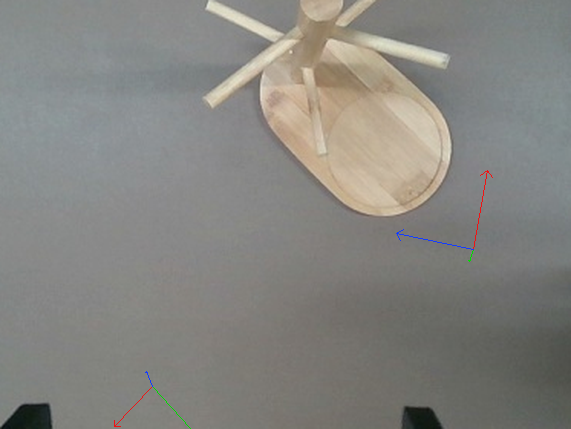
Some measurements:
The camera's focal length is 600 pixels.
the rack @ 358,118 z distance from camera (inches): 24.4
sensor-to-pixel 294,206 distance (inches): 25.0
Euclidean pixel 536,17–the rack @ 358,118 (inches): 8.4
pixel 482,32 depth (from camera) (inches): 24.5
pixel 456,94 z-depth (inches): 24.7
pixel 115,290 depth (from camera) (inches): 25.0
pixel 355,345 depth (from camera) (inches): 25.5
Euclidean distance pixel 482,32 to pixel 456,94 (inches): 2.7
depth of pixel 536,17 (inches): 24.5
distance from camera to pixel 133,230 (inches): 24.8
